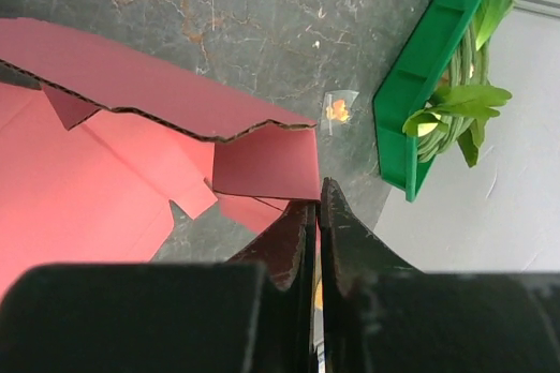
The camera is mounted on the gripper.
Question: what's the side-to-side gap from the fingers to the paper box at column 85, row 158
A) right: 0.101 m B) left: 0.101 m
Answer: B) left: 0.101 m

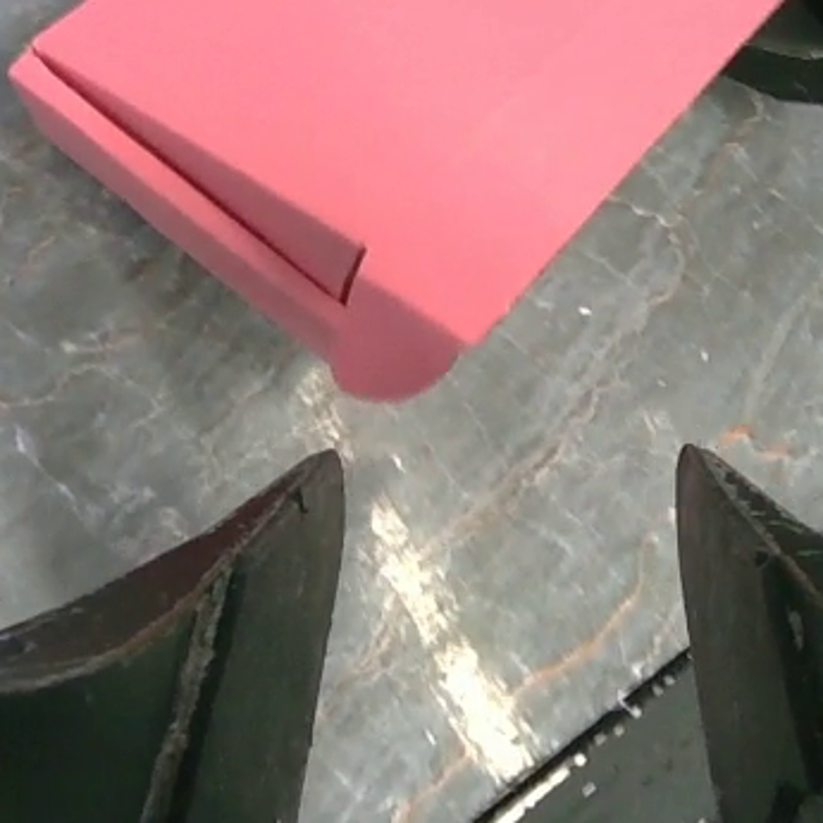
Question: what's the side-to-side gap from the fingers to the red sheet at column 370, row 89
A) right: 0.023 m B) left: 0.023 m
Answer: B) left: 0.023 m

